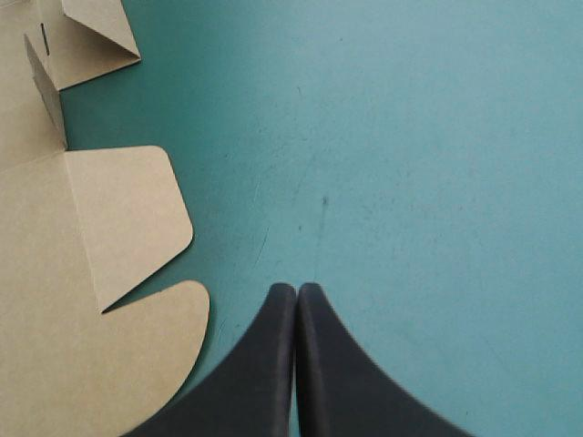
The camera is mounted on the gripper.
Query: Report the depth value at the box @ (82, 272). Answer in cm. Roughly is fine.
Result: 43
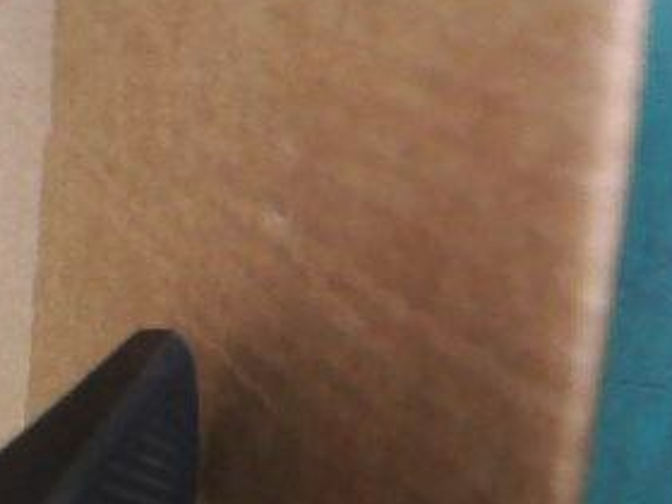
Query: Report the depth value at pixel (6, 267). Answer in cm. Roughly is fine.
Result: 21
